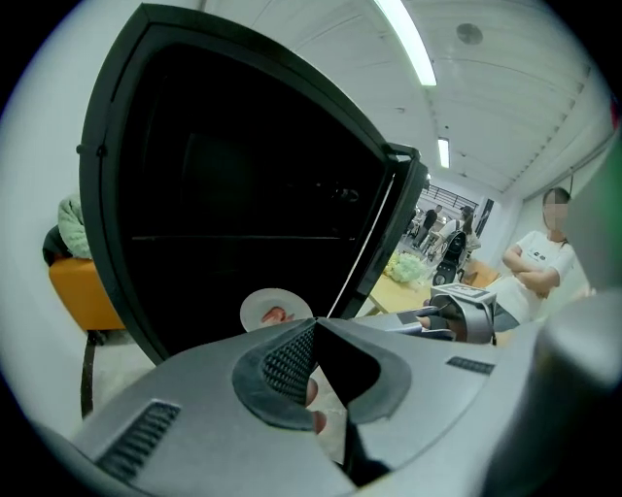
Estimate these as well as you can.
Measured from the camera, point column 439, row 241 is 67.8in away.
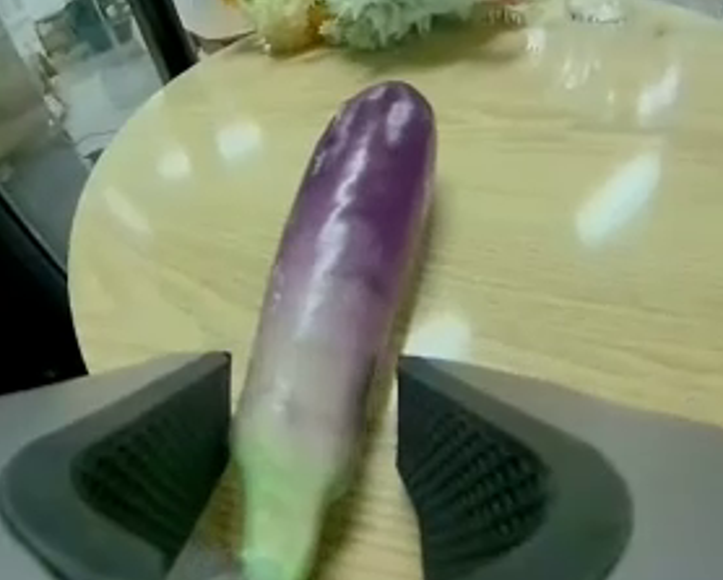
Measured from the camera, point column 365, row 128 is 5.1in away.
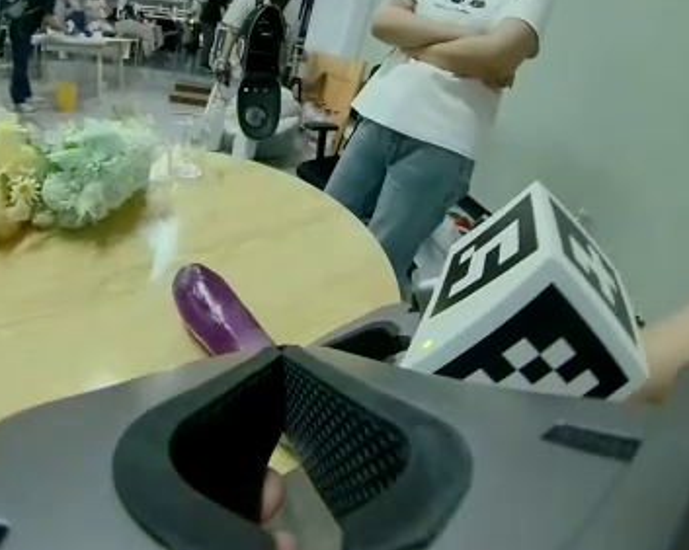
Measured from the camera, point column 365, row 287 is 14.1in away.
